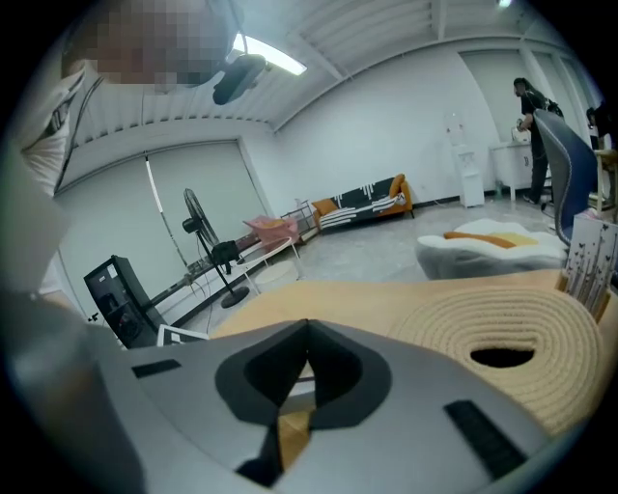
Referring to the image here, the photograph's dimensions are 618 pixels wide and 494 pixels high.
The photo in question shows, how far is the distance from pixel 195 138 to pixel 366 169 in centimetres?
318.4

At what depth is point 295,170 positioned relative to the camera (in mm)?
3296

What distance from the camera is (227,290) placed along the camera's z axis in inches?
80.71

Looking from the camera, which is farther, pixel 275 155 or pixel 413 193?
pixel 275 155

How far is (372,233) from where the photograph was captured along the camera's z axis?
2.025m

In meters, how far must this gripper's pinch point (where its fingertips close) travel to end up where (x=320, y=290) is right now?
0.354

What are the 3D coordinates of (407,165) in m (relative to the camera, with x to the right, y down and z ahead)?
(1.690, -1.434, 2.066)

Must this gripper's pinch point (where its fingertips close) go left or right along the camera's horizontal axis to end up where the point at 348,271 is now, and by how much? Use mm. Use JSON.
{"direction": "right", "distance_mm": 365}

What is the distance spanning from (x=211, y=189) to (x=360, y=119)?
2.984 meters

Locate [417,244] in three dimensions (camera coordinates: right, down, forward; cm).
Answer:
(55.3, -1.4, 65.7)

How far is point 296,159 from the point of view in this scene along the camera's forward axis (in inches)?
124.14

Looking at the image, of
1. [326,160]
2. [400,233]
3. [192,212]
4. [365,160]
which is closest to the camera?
[192,212]

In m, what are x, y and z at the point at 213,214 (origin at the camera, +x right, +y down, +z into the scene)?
(-1.671, -0.558, 2.184)

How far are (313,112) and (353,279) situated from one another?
3404 millimetres

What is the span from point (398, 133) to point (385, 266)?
7.881 feet

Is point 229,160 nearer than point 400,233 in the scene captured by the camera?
No

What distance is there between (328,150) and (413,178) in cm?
176.6

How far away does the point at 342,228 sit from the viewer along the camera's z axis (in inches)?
115.27

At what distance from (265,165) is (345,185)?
69.73 inches

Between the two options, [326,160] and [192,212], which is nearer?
[192,212]

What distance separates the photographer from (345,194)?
2.916 m

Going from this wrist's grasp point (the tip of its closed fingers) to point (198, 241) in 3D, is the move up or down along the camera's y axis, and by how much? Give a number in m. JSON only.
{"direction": "up", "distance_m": 0.141}

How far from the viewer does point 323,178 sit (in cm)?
305.8

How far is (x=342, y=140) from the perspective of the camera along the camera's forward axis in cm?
246.3

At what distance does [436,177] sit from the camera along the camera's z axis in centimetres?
186.8

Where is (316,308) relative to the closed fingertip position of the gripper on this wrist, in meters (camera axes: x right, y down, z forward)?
(0.020, 0.115, 0.273)

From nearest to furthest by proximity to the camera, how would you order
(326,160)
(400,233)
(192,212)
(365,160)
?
(192,212), (400,233), (365,160), (326,160)
